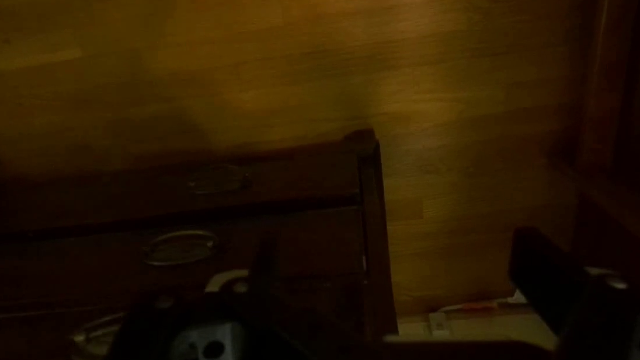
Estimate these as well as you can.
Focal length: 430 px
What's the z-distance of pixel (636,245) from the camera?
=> 0.780 m
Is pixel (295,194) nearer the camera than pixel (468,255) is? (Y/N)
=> Y
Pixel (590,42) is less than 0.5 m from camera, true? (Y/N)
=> N
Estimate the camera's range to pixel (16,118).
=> 0.959 m
